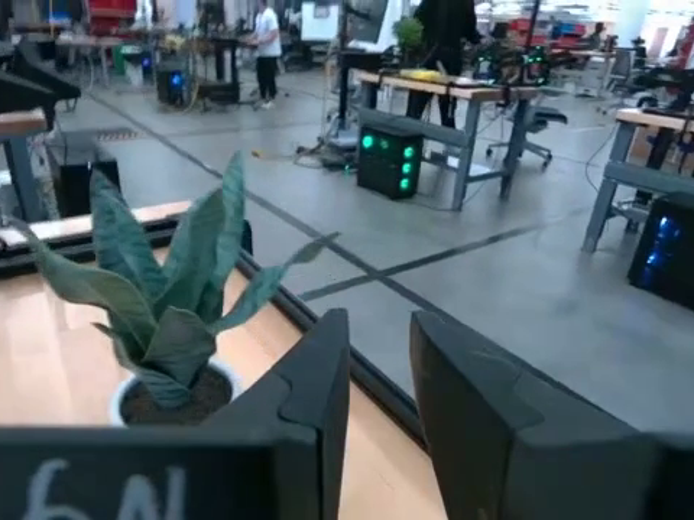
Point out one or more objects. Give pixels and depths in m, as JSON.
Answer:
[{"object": "potted plant", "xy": [175, 325], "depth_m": 0.256}]

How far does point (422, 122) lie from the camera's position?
3.371 m

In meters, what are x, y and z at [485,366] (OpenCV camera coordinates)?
(0.023, 0.018, 0.079)

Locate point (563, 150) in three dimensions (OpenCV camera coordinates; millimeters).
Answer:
(2287, -1160, 5071)

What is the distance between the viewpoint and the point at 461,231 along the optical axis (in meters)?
3.152

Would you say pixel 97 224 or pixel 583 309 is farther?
pixel 583 309

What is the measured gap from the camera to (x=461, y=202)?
3.441 meters

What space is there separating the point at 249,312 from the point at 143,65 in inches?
244.66

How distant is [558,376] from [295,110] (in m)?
4.594

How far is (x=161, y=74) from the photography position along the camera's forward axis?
5.318 m

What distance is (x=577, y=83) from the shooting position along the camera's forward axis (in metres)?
5.226

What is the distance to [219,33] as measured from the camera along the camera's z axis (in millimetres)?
5300

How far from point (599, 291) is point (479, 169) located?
4.284 ft

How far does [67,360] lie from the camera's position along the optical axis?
0.474 m

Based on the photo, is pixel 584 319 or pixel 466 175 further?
pixel 466 175

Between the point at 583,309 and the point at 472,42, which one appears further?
the point at 472,42

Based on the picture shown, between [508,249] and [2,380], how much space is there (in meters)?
2.893

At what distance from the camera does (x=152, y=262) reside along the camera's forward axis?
31.2cm
